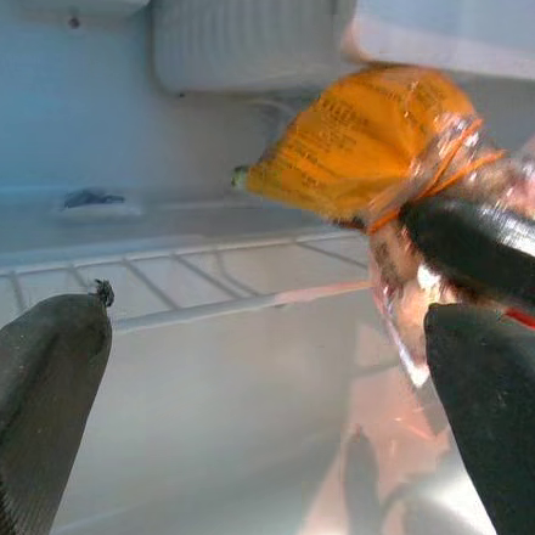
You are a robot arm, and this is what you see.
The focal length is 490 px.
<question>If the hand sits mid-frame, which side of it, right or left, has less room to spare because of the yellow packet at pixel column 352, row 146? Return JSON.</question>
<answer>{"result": "right"}</answer>
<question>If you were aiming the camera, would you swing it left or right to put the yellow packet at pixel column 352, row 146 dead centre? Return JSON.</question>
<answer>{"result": "right"}</answer>
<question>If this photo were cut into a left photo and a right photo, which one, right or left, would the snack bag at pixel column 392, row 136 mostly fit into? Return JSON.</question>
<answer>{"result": "right"}</answer>
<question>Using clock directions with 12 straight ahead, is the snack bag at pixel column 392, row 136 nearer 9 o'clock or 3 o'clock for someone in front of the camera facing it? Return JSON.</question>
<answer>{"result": "9 o'clock"}</answer>
